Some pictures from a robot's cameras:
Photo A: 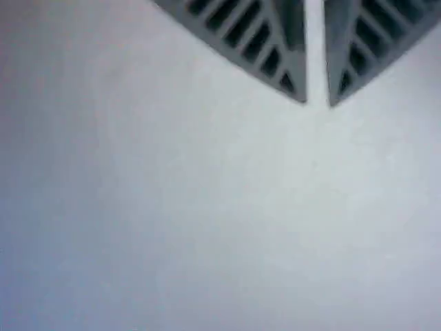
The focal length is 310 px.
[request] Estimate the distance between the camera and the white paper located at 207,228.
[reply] The white paper located at 207,228 sits about 17.4 centimetres away.
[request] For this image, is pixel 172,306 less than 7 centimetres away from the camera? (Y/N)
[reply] N
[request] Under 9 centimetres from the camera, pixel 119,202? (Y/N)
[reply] N
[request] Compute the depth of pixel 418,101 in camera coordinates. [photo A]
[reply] It's 23.4 centimetres away.
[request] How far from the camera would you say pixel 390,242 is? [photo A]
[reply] Depth: 18.8 centimetres.
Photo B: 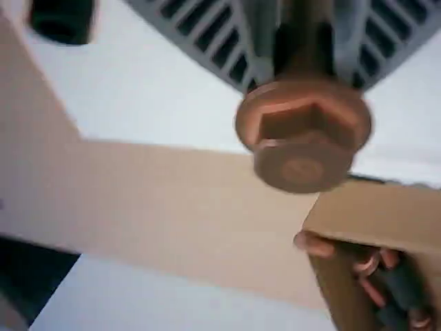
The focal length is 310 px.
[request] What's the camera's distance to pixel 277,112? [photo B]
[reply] 8.1 centimetres.
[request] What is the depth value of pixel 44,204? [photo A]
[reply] It's 16.6 centimetres away.
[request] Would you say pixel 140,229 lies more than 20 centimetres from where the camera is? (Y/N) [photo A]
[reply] N
